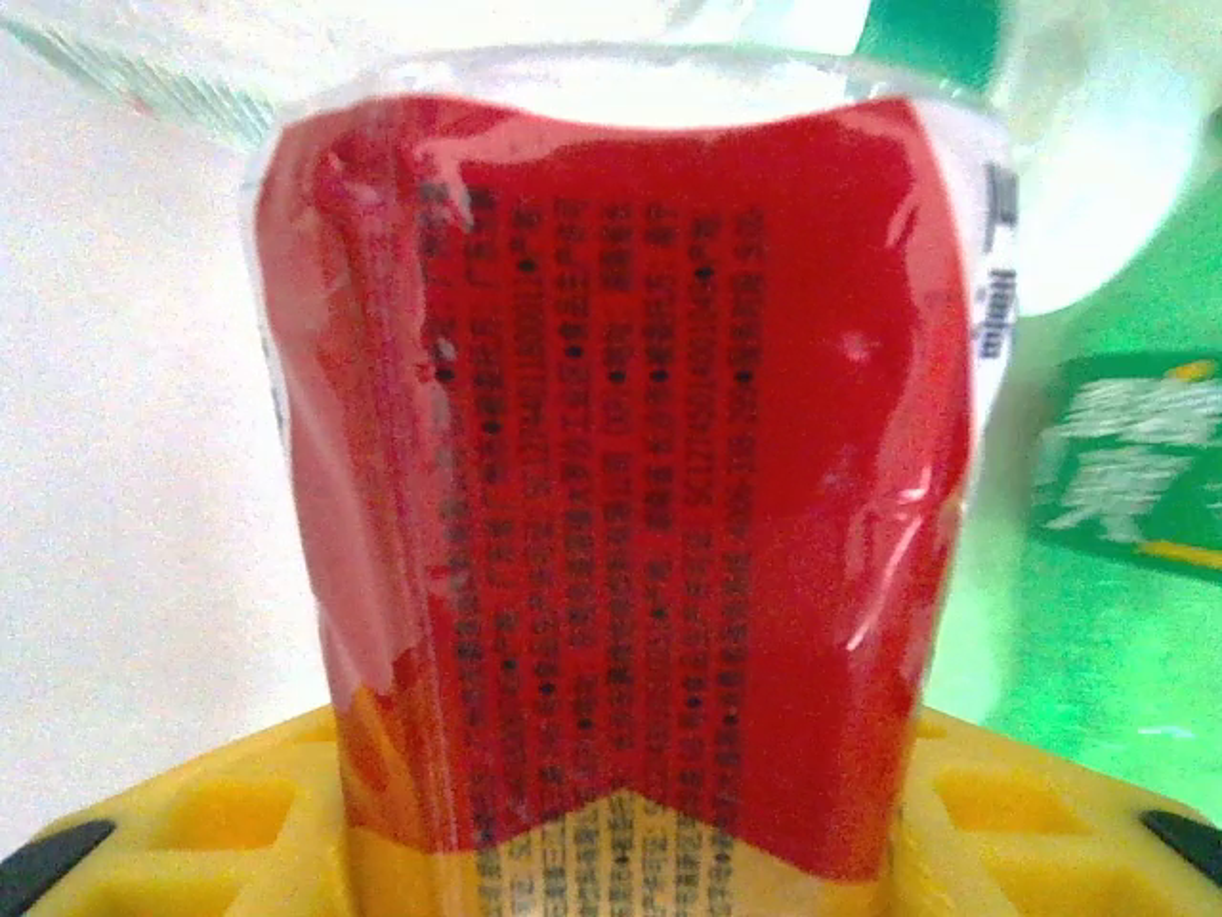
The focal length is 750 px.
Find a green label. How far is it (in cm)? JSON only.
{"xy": [1131, 453], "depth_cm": 10.8}
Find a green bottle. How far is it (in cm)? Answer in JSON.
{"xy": [1148, 587], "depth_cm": 10.5}
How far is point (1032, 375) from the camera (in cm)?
14.5
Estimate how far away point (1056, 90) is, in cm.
9.3
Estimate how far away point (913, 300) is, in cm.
5.1
